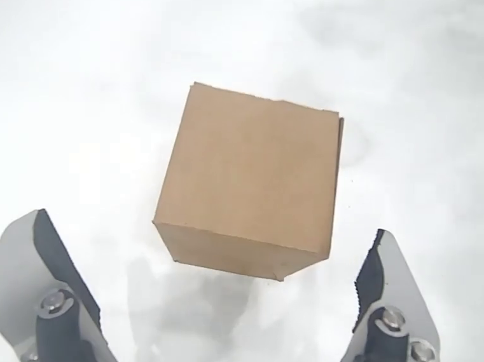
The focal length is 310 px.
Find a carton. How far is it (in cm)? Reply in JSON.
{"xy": [248, 183], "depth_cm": 14.2}
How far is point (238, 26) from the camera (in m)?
0.281
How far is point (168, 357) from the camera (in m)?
0.190
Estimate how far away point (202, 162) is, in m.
0.144
